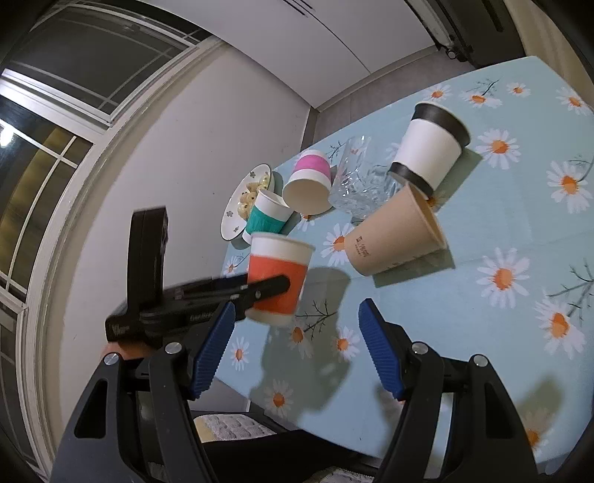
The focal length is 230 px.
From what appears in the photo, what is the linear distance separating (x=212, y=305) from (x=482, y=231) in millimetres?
249

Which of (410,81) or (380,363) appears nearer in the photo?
(380,363)

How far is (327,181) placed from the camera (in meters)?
0.315

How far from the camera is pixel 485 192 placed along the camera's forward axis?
0.167 metres

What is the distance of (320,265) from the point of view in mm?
313

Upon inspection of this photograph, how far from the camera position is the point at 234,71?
1.025 meters

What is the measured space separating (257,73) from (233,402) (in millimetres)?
1797

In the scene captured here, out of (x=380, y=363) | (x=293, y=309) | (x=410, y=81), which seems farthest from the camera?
(x=410, y=81)

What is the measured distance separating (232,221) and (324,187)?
13.68 inches

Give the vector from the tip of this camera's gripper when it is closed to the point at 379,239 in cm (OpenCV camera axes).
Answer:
(7.4, -4.3, 6.4)

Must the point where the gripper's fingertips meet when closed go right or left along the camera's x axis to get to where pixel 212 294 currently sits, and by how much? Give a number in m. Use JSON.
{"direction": "left", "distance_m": 0.069}

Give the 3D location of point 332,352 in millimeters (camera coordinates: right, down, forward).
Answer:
(44, 122, 243)

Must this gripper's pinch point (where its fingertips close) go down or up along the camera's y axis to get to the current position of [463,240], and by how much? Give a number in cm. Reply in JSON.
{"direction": "up", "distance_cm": 4.3}

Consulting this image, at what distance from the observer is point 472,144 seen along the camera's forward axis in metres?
0.188

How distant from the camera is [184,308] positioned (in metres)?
0.151

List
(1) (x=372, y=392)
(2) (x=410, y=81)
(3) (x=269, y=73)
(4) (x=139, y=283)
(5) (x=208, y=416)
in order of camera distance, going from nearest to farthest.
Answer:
(4) (x=139, y=283) < (1) (x=372, y=392) < (5) (x=208, y=416) < (2) (x=410, y=81) < (3) (x=269, y=73)

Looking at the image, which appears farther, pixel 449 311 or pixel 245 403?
pixel 245 403

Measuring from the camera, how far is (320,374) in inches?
9.47

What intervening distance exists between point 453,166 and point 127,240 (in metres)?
0.846

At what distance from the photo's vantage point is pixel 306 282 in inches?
12.67

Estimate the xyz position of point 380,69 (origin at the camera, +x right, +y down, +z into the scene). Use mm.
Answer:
(542, -1115, 1034)

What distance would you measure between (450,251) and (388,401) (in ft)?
0.516

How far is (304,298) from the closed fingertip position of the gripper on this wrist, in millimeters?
187

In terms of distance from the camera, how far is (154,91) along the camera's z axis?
2.234 feet

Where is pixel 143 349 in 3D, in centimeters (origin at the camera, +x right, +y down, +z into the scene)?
(-12.2, 8.3, 14.1)

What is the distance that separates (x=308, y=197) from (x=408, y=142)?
0.167m

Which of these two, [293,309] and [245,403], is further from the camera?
[245,403]
